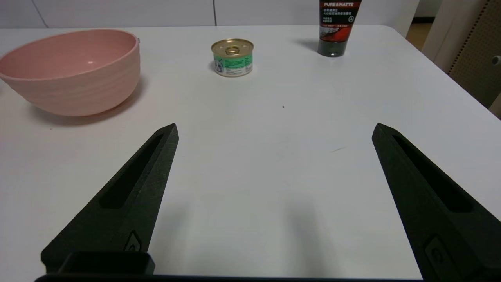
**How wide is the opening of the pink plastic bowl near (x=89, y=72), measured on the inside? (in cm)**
14.3

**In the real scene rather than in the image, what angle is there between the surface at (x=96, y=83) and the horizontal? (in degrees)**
73

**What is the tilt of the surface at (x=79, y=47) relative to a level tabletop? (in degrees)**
72

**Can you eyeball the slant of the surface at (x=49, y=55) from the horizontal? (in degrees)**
73

